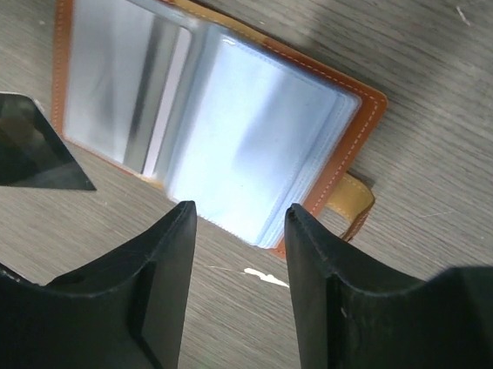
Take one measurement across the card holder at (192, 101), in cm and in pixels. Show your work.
Actual span ≈ 17.5 cm
Edges: (55, 39), (374, 197)
Span in pixels = √((374 − 55)² + (197 − 39)²) = 356 px
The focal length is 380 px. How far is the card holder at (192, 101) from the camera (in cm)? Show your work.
Depth = focal length × actual span ÷ span in pixels = 380 × 17.5 ÷ 356 = 18.7 cm
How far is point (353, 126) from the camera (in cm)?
15.8
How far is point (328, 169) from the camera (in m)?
0.170
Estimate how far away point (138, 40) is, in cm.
16.9
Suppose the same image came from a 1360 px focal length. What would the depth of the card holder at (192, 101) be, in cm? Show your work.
Depth = focal length × actual span ÷ span in pixels = 1360 × 17.5 ÷ 356 = 66.9 cm
